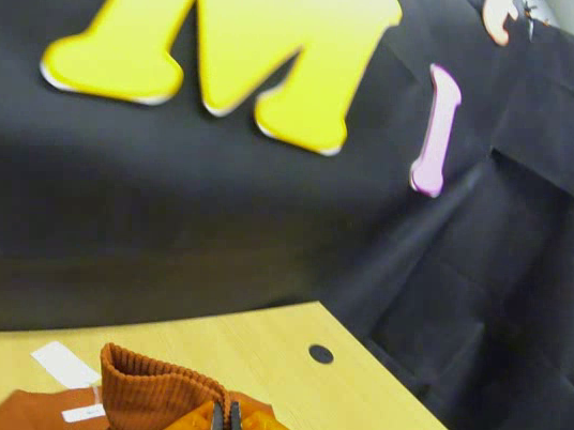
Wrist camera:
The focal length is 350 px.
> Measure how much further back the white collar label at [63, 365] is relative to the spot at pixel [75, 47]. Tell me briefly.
by 91 millimetres
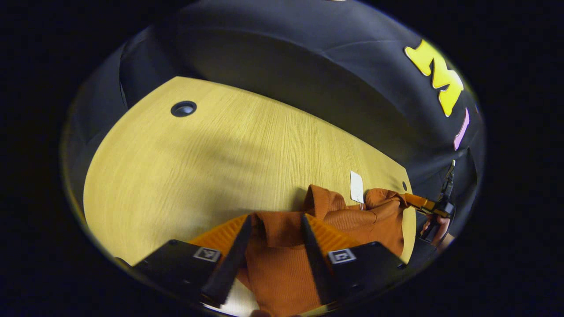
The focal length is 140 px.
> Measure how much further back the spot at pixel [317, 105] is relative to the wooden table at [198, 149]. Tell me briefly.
by 124 millimetres
